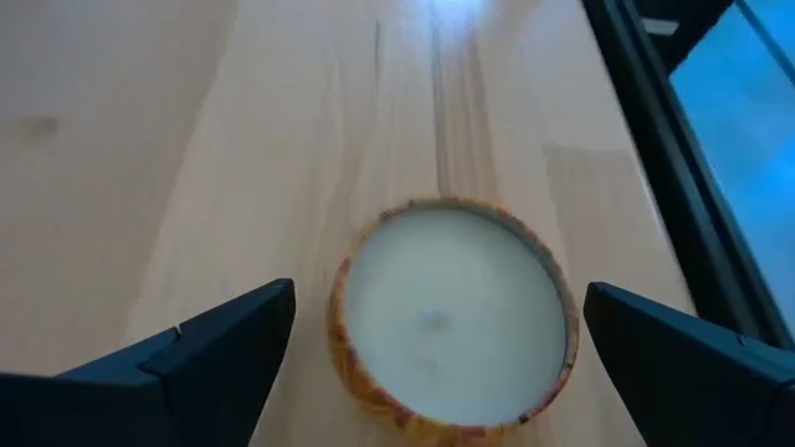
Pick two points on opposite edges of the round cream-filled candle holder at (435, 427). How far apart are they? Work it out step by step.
True span ≈ 5.7 cm
Edges: (349, 255), (559, 390)
Span in the image = √((559 − 349)² + (390 − 255)²) = 250 px
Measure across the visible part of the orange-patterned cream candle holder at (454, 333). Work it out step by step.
True span ≈ 5.8 cm
Edges: (349, 254), (559, 390)
Span in the image = √((559 − 349)² + (390 − 254)²) = 250 px
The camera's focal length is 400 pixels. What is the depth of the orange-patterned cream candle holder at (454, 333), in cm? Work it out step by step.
Depth = focal length × true span ÷ span in the image = 400 × 5.8 ÷ 250 = 9.3 cm
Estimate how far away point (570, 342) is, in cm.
9.5
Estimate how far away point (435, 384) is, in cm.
8.7
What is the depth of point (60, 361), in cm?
11.2
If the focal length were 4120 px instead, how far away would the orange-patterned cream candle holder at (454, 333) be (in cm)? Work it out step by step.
Depth = focal length × true span ÷ span in the image = 4120 × 5.8 ÷ 250 = 95.6 cm
